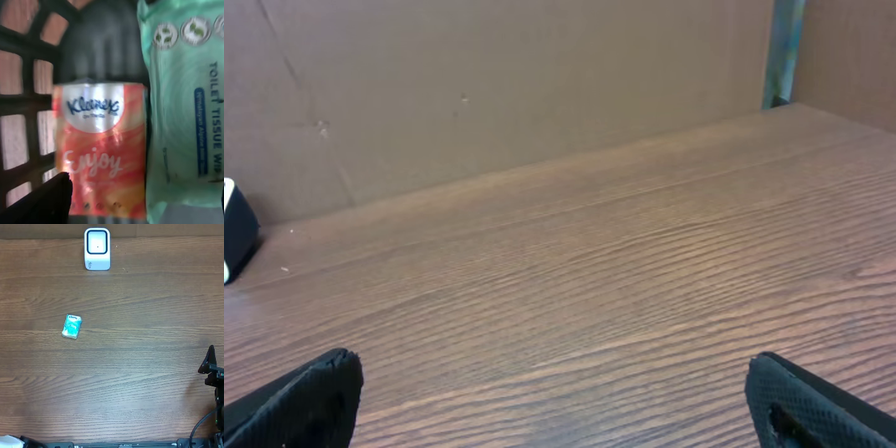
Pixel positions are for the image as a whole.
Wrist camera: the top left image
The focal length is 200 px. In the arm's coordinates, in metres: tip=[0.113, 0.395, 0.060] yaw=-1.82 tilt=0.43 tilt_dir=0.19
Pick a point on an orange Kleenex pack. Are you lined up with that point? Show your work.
Orange Kleenex pack: at (104, 149)
Where the gripper would land: (141, 174)
Error right in the picture ≈ -0.020 m
Error up in the picture ≈ 0.013 m
Picture right, in the arm's axes = (cos(yaw), sin(yaw)) = (cos(-1.82), sin(-1.82)) = (-0.247, -0.969)
Picture up, in the arm's axes = (-sin(yaw), cos(yaw)) = (0.969, -0.247)
Move = error right × picture right + error up × picture up = -0.020 × (-0.247, -0.969) + 0.013 × (0.969, -0.247) = (0.018, 0.016) m
Goal = tip + move = (0.113, 0.395) + (0.018, 0.016) = (0.131, 0.411) m
Distance to move = √(0.018² + 0.016²) = 0.024 m
Lined up (within 0.02 m)? 0.024 ≥ 0.02, so no
